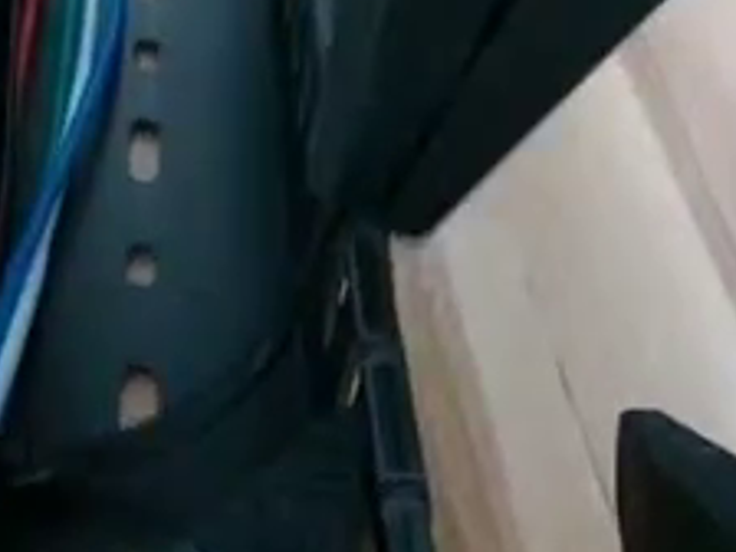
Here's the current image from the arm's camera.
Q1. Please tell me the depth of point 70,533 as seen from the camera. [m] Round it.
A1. That's 0.13 metres.

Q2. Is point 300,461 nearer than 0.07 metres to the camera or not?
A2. no

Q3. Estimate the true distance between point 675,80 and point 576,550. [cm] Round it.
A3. They're about 12 centimetres apart.

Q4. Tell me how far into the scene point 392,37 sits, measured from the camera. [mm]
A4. Approximately 86 millimetres.

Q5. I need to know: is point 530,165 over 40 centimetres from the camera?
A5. no

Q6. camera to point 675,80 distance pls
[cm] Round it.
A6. About 22 centimetres from the camera.

